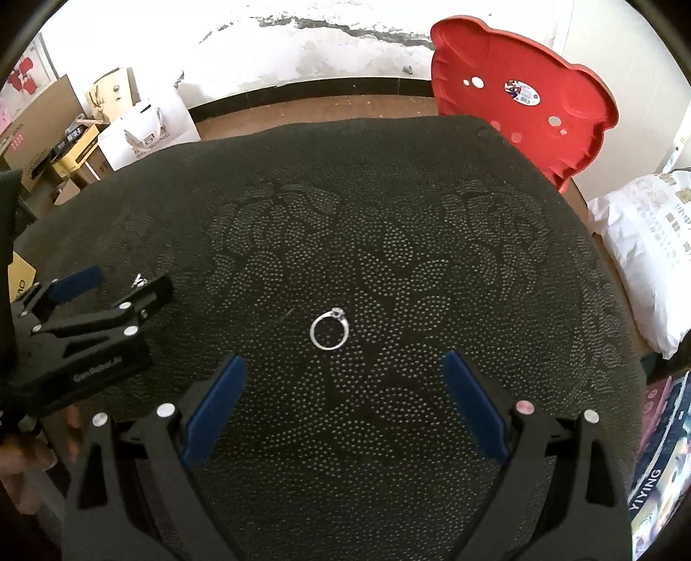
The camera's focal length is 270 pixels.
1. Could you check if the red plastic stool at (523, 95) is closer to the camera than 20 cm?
No.
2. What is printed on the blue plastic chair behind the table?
The chair is red, not blue.
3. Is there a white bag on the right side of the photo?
Yes, a full white bag with printing sits on the right side.
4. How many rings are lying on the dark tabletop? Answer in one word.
One
